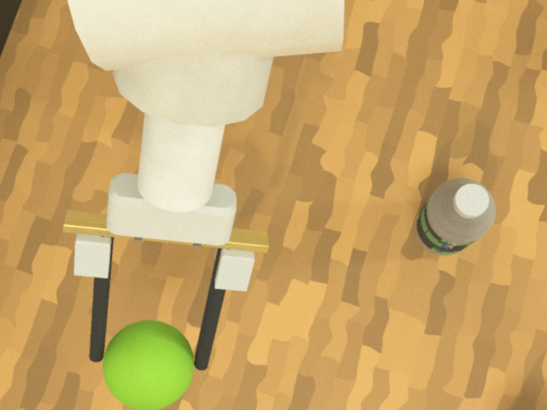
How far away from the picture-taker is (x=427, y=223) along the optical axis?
74.1 centimetres

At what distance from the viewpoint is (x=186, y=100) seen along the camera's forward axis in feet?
1.08

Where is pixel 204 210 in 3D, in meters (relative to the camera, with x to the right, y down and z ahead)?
(-0.038, 0.003, 0.407)

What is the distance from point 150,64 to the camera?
0.32 m

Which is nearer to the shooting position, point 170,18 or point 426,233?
point 170,18

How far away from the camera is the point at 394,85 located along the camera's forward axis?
0.86 metres

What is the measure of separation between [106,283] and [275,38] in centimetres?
21.2

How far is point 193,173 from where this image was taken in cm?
38.0

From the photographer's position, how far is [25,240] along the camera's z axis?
84.8 cm

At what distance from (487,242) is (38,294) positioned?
50.8 cm

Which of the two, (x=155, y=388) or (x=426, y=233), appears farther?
(x=426, y=233)

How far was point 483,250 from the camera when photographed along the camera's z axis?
32.16 inches

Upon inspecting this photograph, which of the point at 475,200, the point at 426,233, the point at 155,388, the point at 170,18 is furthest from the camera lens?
the point at 426,233

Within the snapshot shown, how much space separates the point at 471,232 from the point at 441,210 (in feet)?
0.12

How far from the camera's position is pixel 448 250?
0.77 meters

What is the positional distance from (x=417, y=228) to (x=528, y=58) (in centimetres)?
24.3

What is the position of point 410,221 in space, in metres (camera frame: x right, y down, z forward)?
(0.153, 0.019, 0.827)

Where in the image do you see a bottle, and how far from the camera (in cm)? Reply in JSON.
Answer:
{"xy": [455, 216], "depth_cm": 69.4}
